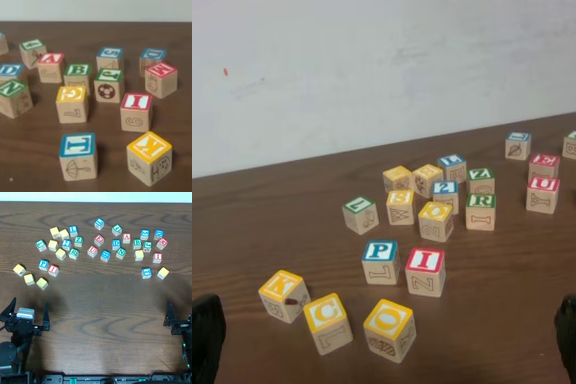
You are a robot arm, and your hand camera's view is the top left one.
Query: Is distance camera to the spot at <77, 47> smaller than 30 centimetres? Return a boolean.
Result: false
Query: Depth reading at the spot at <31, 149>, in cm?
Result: about 36.6 centimetres
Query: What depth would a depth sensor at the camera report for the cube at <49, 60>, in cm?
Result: about 45.6 centimetres
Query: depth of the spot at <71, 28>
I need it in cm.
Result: about 61.0 centimetres
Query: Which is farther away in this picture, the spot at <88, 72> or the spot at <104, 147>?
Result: the spot at <88, 72>
